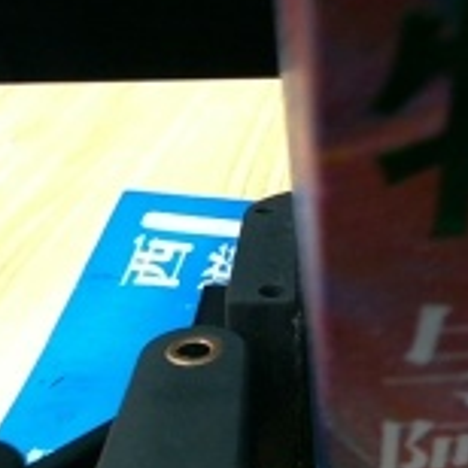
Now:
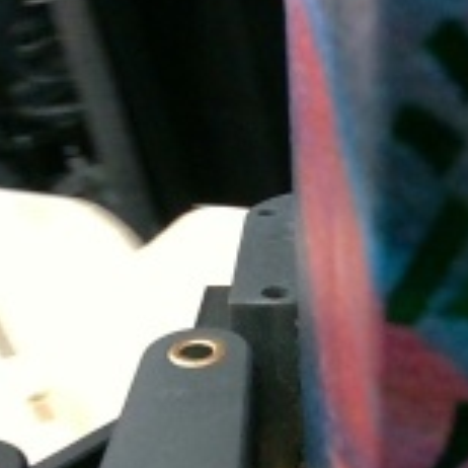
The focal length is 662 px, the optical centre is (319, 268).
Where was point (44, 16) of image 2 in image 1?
out of view
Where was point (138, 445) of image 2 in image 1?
on the gripper
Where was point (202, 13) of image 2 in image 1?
out of view
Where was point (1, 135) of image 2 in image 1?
out of view
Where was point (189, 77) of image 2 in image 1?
out of view
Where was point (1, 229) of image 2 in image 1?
out of view
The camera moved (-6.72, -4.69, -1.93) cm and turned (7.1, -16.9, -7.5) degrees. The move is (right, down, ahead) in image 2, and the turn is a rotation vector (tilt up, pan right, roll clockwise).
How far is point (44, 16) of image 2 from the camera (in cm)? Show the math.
In image 1: out of view, so can't triangulate
Depth: about 178.0 cm
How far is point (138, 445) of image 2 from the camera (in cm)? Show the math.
In image 1: it moves with the camera, so can't triangulate
Depth: about 6.4 cm
